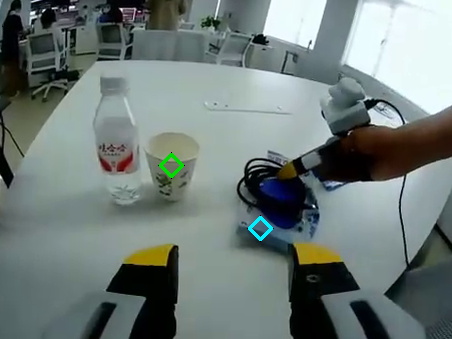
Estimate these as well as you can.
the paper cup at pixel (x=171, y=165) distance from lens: 24.6 cm
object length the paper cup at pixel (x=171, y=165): 8.9 cm
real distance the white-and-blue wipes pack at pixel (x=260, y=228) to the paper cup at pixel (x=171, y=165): 13.6 cm
